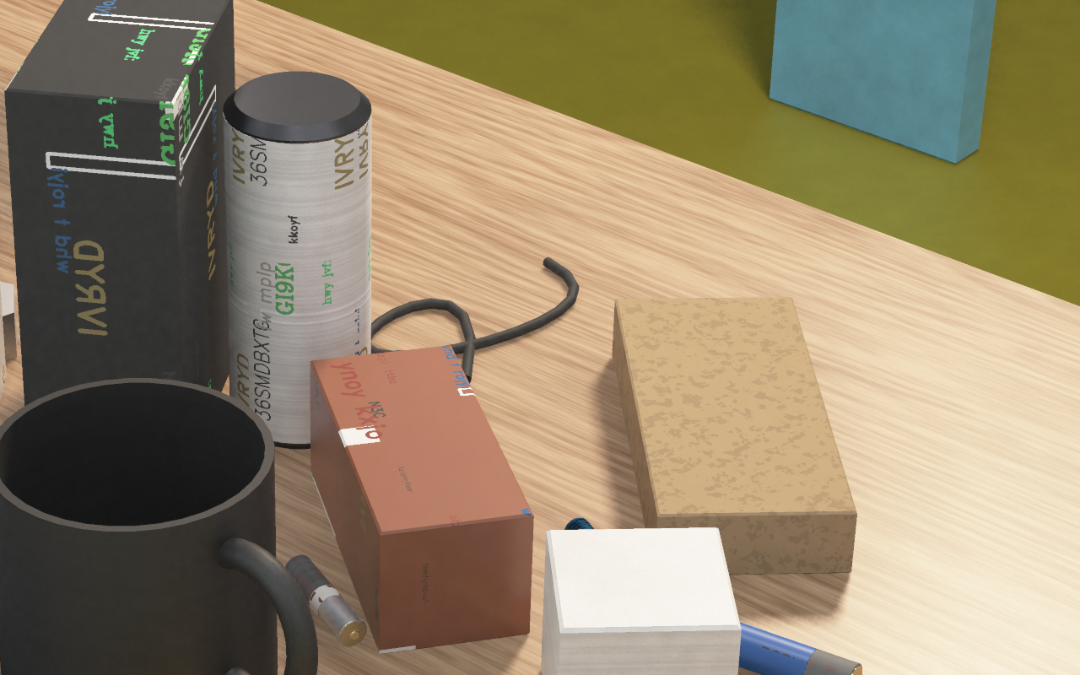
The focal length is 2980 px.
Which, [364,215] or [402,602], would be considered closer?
[402,602]

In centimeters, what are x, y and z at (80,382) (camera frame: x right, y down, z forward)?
(-16.6, 1.6, 107.6)

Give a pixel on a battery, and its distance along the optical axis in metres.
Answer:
(326, 602), 1.010 metres

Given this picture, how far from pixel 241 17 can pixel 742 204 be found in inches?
11.63

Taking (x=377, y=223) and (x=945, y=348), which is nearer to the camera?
(x=945, y=348)

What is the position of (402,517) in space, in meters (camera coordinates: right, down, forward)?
(-0.045, 0.060, 0.985)

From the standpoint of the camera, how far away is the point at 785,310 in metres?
1.160

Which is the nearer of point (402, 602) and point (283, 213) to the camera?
point (402, 602)

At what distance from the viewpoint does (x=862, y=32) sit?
11.271ft

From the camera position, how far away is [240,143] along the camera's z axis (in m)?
1.052

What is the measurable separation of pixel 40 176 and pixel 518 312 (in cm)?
24.1

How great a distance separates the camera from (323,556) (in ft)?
3.449

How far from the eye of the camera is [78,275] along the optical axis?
1054 mm

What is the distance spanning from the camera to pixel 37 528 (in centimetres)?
91.2

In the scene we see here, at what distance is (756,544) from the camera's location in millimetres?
1043

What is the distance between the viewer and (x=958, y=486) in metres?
1.104

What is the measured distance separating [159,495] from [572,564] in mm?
148

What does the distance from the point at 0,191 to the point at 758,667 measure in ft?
1.490
